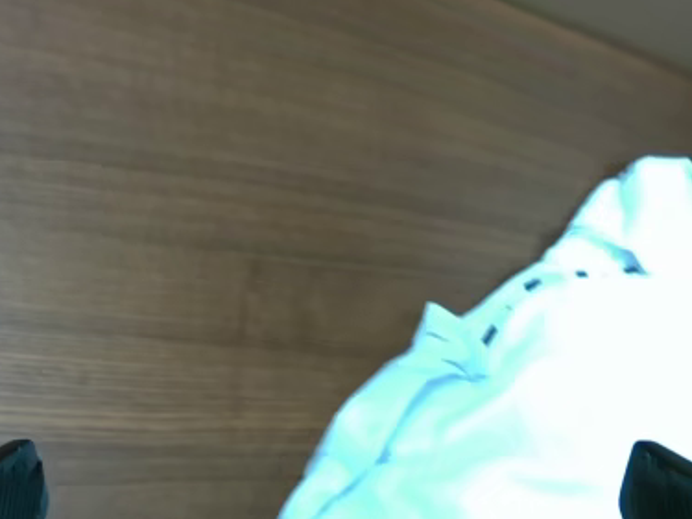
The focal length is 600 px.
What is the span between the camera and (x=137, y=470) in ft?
0.90

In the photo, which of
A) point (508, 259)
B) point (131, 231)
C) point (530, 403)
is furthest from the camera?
point (508, 259)

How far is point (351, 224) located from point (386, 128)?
83mm

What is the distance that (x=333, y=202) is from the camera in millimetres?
373

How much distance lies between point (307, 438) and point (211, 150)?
6.76 inches

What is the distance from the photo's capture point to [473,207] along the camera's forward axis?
422 millimetres

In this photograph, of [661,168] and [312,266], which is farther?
[661,168]

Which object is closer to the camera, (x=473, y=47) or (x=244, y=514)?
(x=244, y=514)

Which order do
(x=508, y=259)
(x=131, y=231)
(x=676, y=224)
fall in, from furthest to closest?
(x=676, y=224) > (x=508, y=259) > (x=131, y=231)

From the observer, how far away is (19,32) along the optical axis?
12.81 inches

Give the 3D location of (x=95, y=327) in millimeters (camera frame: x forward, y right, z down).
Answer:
(287, -121, 33)

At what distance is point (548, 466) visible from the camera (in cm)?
36.9

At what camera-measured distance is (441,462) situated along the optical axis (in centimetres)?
33.9

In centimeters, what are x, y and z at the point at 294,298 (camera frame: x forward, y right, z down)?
(33.8, -2.9, 2.2)

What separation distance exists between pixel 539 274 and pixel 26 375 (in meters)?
0.32

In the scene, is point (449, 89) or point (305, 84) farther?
point (449, 89)

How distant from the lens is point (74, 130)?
1.047 feet

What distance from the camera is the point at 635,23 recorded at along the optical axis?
1.798 ft

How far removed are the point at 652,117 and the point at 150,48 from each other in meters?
0.45

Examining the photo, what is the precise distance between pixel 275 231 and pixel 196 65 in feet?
0.38

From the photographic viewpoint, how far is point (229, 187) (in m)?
0.35

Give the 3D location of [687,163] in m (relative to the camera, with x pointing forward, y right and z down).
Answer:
(0.506, 0.289, -0.081)

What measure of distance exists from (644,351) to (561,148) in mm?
171
